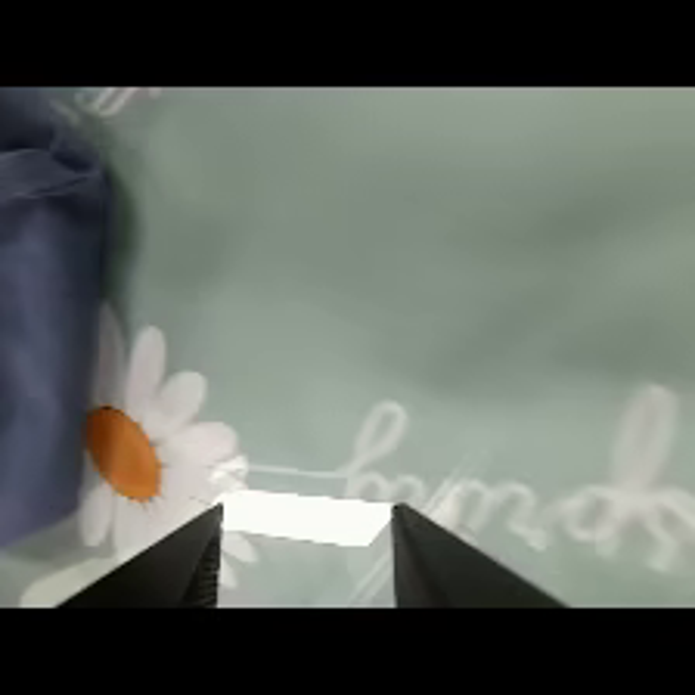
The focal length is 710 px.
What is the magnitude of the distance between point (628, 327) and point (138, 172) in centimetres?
14.5

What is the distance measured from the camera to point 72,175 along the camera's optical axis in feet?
0.718

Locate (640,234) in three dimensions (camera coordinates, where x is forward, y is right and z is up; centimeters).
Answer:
(14.9, 7.1, 3.2)

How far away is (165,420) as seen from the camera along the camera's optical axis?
0.840ft

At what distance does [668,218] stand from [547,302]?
30 millimetres

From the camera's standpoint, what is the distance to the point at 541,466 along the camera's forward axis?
18.3 cm

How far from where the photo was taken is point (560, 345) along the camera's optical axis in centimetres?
16.7

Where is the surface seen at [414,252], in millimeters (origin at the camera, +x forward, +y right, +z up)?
(179, 28, 34)

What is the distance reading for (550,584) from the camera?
195 millimetres

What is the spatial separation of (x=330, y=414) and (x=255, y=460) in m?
0.037

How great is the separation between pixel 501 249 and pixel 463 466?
62mm

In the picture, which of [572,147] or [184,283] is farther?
[184,283]

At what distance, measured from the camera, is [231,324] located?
22.3cm

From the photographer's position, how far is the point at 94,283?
0.788 ft

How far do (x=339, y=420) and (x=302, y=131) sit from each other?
0.082 m

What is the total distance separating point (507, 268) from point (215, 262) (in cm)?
9.0

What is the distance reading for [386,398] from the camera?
0.657 feet

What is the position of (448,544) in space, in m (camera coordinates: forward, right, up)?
(0.164, 0.034, -0.037)

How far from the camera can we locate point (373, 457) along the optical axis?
0.211 meters

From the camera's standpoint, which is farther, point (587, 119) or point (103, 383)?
point (103, 383)
